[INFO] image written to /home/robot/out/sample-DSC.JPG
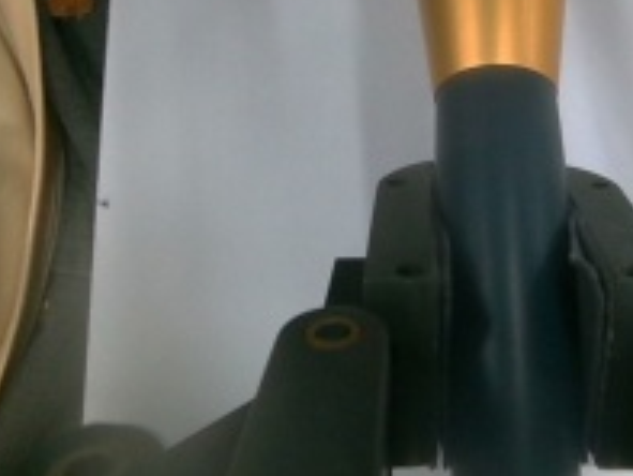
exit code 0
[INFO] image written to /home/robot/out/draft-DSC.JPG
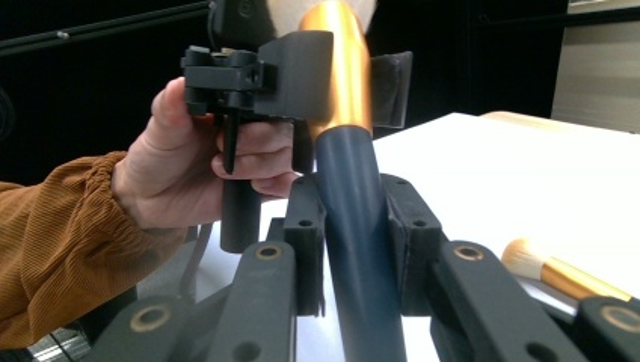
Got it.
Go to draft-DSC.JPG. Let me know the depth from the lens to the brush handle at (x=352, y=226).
7.7 centimeters
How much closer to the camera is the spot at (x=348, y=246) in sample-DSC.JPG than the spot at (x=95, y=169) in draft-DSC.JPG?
3.1 centimeters
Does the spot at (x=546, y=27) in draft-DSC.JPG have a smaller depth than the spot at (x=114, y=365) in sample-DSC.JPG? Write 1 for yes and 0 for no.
0
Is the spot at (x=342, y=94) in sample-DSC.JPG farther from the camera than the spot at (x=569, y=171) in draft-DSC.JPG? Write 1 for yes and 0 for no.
0
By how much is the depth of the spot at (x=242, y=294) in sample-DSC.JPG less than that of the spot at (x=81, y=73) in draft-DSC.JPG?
75.2 centimeters
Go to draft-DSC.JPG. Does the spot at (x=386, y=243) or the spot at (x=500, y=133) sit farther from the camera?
The spot at (x=500, y=133)
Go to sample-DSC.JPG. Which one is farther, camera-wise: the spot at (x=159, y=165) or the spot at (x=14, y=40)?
The spot at (x=14, y=40)
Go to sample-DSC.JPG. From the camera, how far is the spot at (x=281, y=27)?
18.3 centimeters
